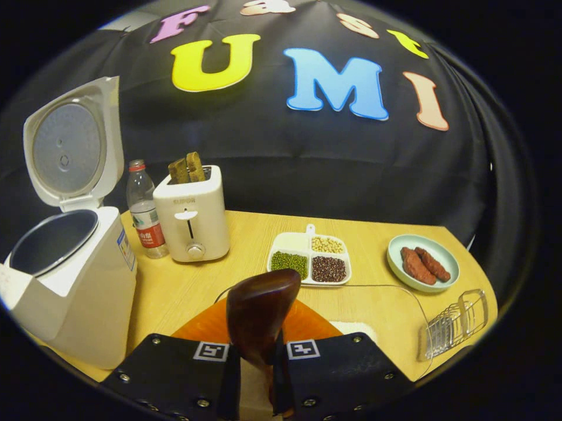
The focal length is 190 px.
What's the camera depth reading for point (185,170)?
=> roughly 0.306 meters
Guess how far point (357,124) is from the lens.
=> roughly 0.503 meters
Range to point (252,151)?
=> roughly 0.543 meters
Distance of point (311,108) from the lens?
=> roughly 0.487 meters
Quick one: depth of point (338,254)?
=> roughly 0.360 meters
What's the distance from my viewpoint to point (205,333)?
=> roughly 0.073 meters
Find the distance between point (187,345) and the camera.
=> roughly 0.055 meters
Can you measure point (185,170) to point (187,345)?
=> roughly 0.323 meters
